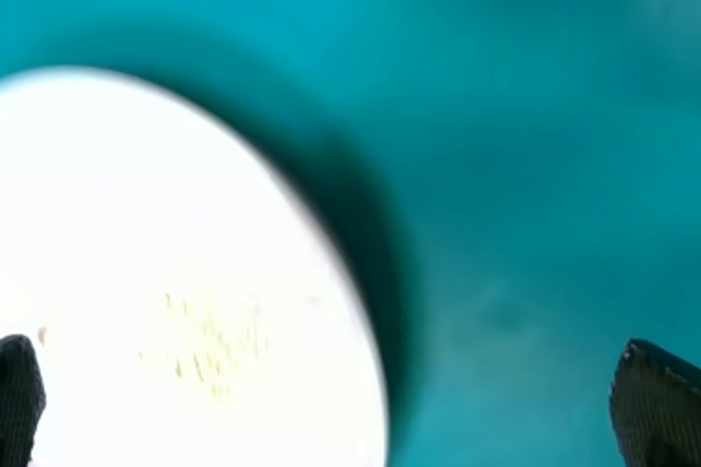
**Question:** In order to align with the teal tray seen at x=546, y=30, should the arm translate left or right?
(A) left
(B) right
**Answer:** B

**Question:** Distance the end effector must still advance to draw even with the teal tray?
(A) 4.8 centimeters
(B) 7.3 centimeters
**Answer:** B

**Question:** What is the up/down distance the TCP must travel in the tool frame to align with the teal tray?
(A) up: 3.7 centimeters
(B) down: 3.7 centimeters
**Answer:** A

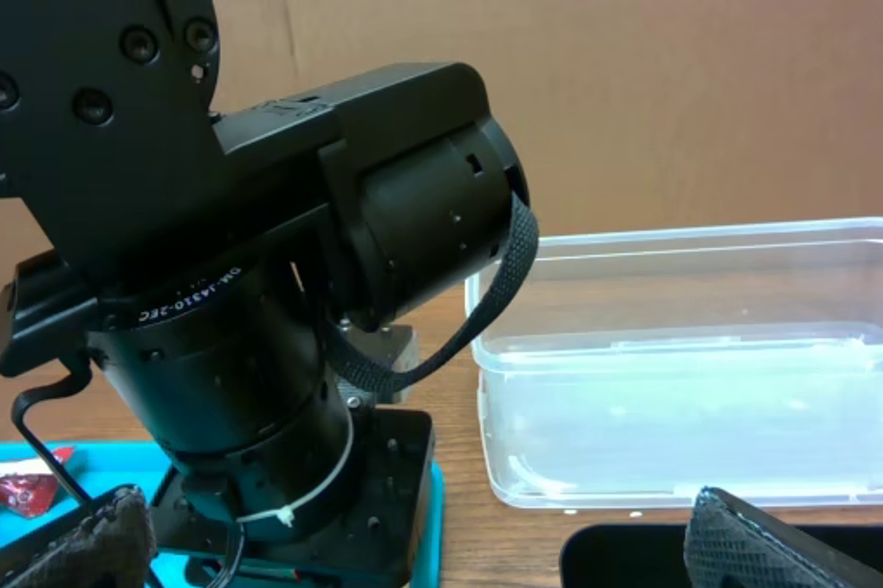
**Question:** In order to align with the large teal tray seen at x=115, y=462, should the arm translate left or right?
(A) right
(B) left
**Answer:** B

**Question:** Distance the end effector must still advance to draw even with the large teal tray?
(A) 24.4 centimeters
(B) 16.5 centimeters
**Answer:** A

